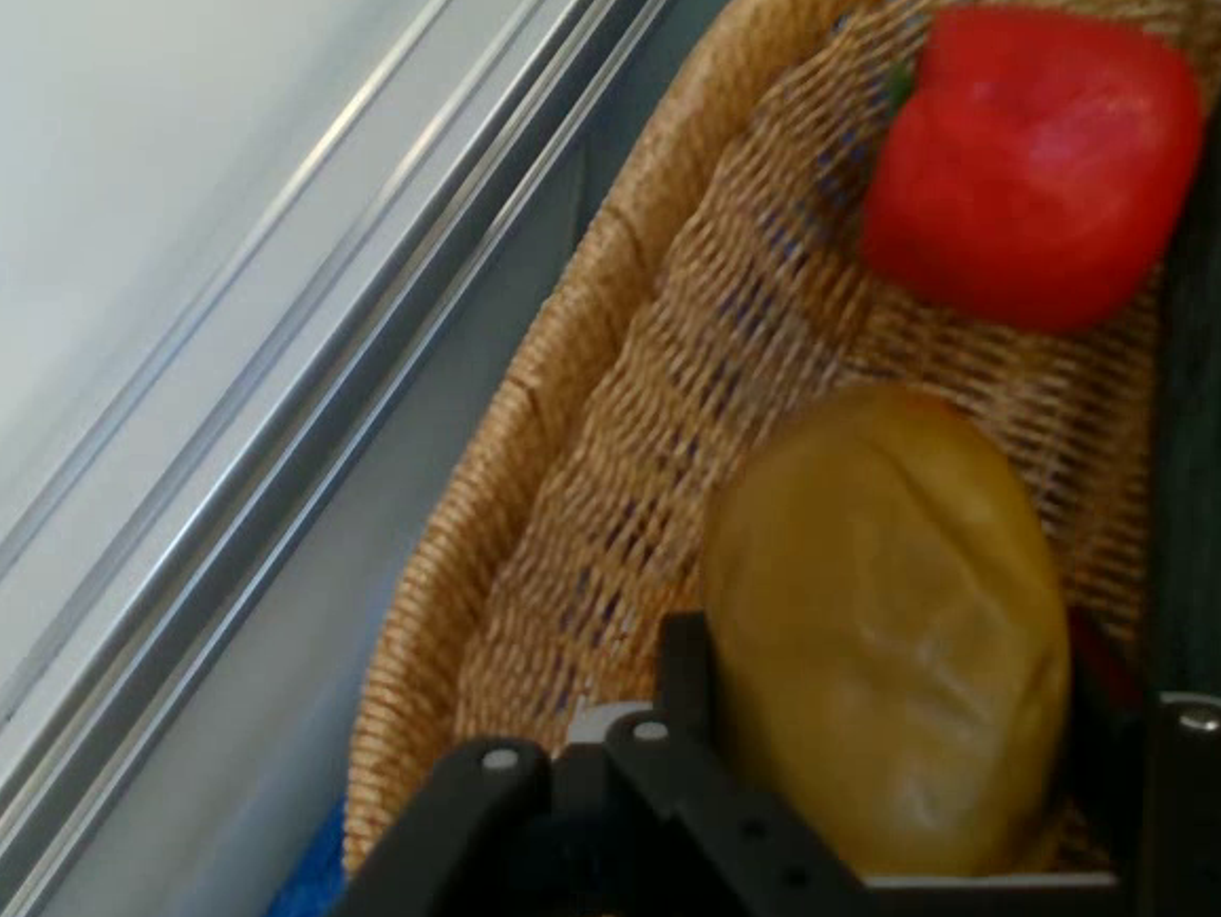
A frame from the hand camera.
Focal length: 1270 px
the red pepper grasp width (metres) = 0.06
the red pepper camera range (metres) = 0.26
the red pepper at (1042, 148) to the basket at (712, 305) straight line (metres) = 0.08
